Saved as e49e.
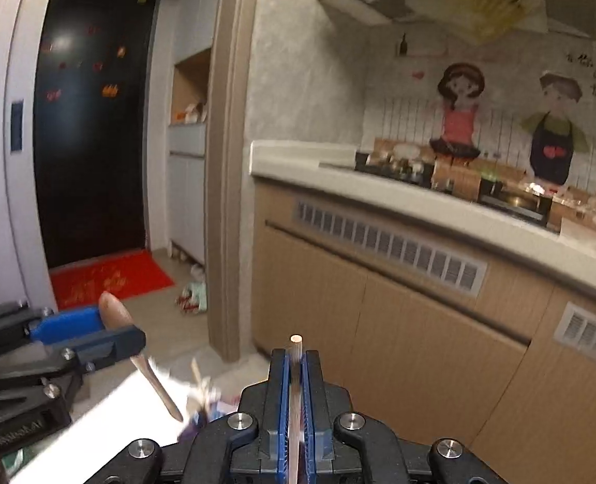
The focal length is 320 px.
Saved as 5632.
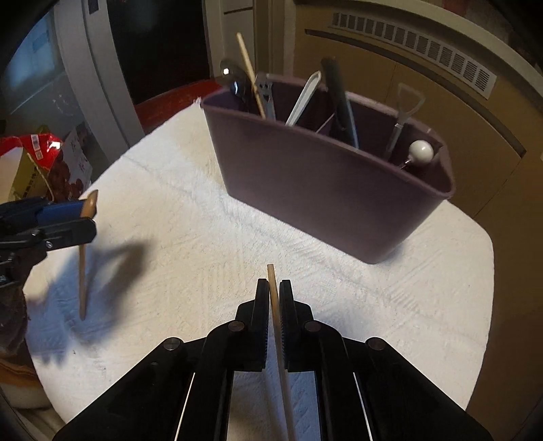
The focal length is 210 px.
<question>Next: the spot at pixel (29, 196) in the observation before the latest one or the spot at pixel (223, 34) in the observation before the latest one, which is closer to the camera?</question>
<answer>The spot at pixel (29, 196) in the observation before the latest one.</answer>
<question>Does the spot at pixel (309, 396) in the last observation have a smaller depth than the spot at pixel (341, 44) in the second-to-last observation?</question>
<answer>Yes.</answer>
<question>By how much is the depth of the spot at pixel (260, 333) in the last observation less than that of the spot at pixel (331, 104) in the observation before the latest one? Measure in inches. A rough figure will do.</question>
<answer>46 inches.</answer>
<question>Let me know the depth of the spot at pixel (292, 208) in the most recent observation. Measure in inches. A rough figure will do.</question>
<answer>7 inches.</answer>
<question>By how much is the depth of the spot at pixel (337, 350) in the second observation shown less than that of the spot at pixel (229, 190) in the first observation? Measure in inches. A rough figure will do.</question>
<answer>39 inches.</answer>
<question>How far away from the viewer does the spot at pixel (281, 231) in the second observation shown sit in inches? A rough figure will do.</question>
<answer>7 inches.</answer>
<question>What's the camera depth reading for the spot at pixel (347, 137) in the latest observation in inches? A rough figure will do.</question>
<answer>6 inches.</answer>
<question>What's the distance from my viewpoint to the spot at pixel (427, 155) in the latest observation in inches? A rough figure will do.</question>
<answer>5 inches.</answer>
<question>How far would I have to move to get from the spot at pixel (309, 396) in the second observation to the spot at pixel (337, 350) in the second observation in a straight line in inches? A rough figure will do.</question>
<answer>4 inches.</answer>
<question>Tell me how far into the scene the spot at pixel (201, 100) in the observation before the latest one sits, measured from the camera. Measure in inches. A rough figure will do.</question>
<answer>82 inches.</answer>
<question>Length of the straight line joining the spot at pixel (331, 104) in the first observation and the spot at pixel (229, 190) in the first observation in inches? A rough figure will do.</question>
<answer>23 inches.</answer>
